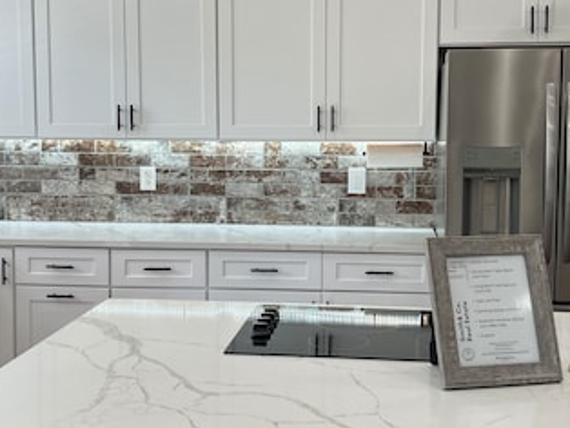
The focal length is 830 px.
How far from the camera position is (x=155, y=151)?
167 inches

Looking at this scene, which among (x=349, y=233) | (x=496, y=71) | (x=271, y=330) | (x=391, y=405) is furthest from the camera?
(x=349, y=233)

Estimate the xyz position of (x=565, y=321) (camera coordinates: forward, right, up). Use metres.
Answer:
(2.21, 0.75, -0.29)

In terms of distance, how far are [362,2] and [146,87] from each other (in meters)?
1.08

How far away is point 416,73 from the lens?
3.77 m

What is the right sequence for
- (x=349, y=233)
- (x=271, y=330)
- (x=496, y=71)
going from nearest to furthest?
(x=271, y=330)
(x=496, y=71)
(x=349, y=233)

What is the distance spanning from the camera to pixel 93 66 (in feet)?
12.8

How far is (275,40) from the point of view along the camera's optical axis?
12.5 ft

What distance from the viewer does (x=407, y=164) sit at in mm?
4057

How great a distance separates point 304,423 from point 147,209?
2928 mm

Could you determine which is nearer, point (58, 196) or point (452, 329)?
point (452, 329)

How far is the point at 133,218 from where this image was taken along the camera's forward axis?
428 cm

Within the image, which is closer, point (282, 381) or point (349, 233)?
point (282, 381)

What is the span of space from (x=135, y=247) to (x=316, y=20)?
4.33 ft

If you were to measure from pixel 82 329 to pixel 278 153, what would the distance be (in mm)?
2219

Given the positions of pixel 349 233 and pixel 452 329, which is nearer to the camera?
pixel 452 329

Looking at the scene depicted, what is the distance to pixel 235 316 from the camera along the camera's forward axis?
2.21 meters

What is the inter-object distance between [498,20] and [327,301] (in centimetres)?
148

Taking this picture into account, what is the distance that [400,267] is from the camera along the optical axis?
11.9 feet

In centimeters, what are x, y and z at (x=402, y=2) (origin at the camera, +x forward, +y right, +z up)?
(374, 53, 96)

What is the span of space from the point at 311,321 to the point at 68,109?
2.26 m

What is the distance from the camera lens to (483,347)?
1.63 meters

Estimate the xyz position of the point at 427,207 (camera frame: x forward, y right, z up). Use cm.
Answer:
(412, 71, 3)
